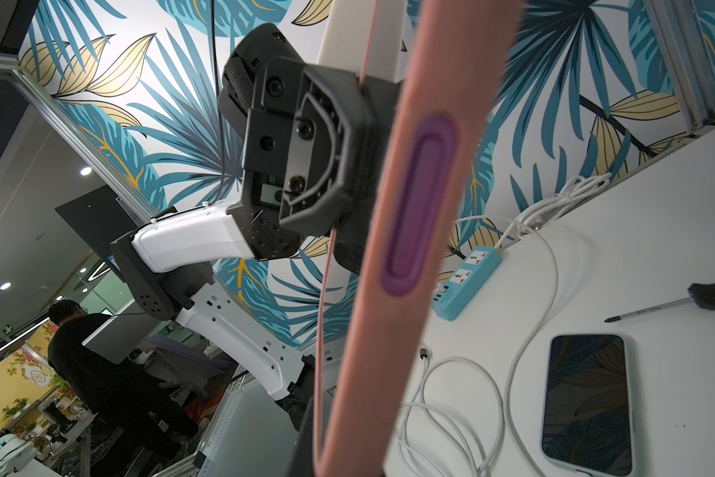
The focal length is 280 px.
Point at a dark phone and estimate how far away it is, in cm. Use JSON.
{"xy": [586, 402], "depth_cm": 30.3}
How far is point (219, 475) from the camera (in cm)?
65.9
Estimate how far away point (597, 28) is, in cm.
48.6
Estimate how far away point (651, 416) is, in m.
0.271
